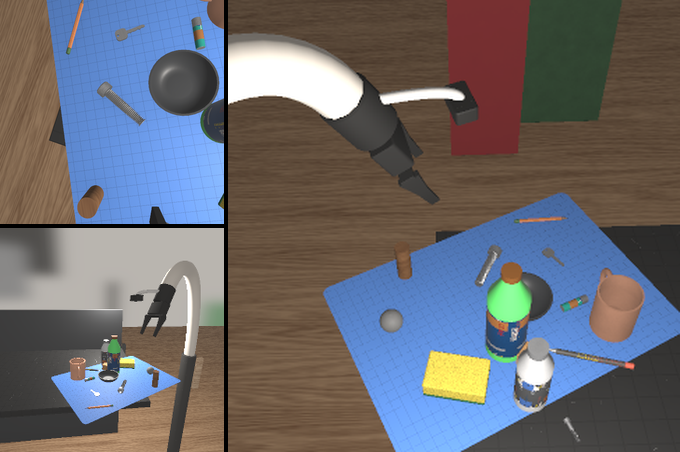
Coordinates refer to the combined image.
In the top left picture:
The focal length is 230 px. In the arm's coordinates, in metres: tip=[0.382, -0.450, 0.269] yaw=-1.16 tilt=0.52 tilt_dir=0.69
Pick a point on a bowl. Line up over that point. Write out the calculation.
Bowl: pixel (183, 83)
Spot straight below the gripper: (110, 163)
Error right in the picture: about 0.116 m
Error up in the picture: about 0.133 m
Picture right, in the arm's axes = (cos(yaw), sin(yaw)) = (cos(-1.16), sin(-1.16)) = (0.399, -0.917)
Picture up, in the arm's axes = (-sin(yaw), cos(yaw)) = (0.917, 0.399)
Move = error right * picture right + error up * picture up = 0.116 * (0.399, -0.917) + 0.133 * (0.917, 0.399) = (0.168, -0.053) m
Goal = tip + move = (0.382, -0.450) + (0.168, -0.053) = (0.550, -0.503) m
Distance to move = sqrt(0.168^2 + (-0.053)^2) = 0.176 m
Lined up before moving (within 0.02 m)? 0.176 >= 0.02, so no
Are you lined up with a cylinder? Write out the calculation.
Cylinder: pixel (90, 202)
Spot straight below the gripper: (110, 163)
Error right in the picture: about -0.018 m
Error up in the picture: about -0.043 m
Picture right, in the arm's axes = (cos(yaw), sin(yaw)) = (cos(-1.16), sin(-1.16)) = (0.399, -0.917)
Picture up, in the arm's axes = (-sin(yaw), cos(yaw)) = (0.917, 0.399)
Move = error right * picture right + error up * picture up = -0.018 * (0.399, -0.917) + (-0.043) * (0.917, 0.399) = (-0.047, -0.001) m
Goal = tip + move = (0.382, -0.450) + (-0.047, -0.001) = (0.335, -0.451) m
Distance to move = sqrt((-0.047)^2 + (-0.001)^2) = 0.047 m
Lined up (within 0.02 m)? 0.047 >= 0.02, so no
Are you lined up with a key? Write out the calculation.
Key: pixel (124, 32)
Spot straight below the gripper: (110, 163)
Error right in the picture: about 0.020 m
Error up in the picture: about 0.221 m
Picture right, in the arm's axes = (cos(yaw), sin(yaw)) = (cos(-1.16), sin(-1.16)) = (0.399, -0.917)
Picture up, in the arm's axes = (-sin(yaw), cos(yaw)) = (0.917, 0.399)
Move = error right * picture right + error up * picture up = 0.020 * (0.399, -0.917) + 0.221 * (0.917, 0.399) = (0.211, 0.070) m
Goal = tip + move = (0.382, -0.450) + (0.211, 0.070) = (0.593, -0.380) m
Distance to move = sqrt(0.211^2 + 0.070^2) = 0.222 m
Lined up (within 0.02 m)? 0.222 >= 0.02, so no
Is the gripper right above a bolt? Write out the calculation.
Bolt: pixel (119, 102)
Spot straight below the gripper: (110, 163)
Error right in the picture: about 0.014 m
Error up in the picture: about 0.098 m
Picture right, in the arm's axes = (cos(yaw), sin(yaw)) = (cos(-1.16), sin(-1.16)) = (0.399, -0.917)
Picture up, in the arm's axes = (-sin(yaw), cos(yaw)) = (0.917, 0.399)
Move = error right * picture right + error up * picture up = 0.014 * (0.399, -0.917) + 0.098 * (0.917, 0.399) = (0.095, 0.026) m
Goal = tip + move = (0.382, -0.450) + (0.095, 0.026) = (0.477, -0.424) m
Distance to move = sqrt(0.095^2 + 0.026^2) = 0.098 m
Lined up (within 0.02 m)? 0.098 >= 0.02, so no
